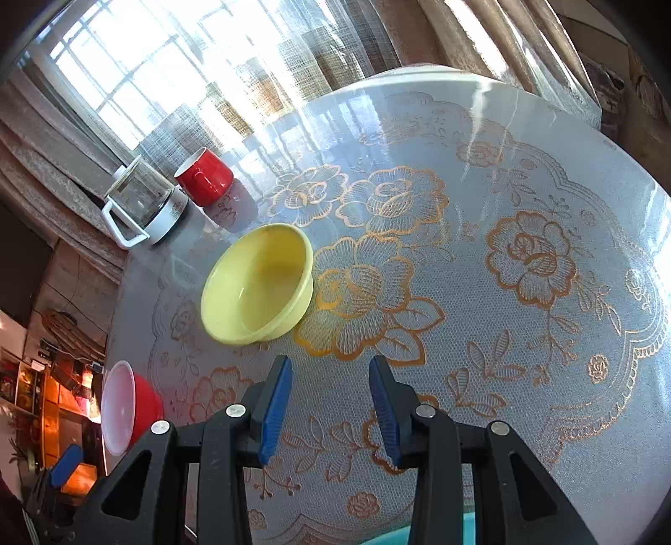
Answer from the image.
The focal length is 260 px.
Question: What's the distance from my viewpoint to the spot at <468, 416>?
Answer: 12.5 centimetres, roughly.

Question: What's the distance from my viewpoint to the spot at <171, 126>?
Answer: 62.0 centimetres, roughly.

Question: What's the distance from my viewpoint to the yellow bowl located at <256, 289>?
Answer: 24.1 centimetres, roughly.

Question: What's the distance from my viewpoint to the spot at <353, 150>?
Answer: 30.6 centimetres, roughly.

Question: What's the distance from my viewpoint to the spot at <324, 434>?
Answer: 15.5 centimetres, roughly.

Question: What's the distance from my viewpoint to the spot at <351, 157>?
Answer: 29.9 centimetres, roughly.

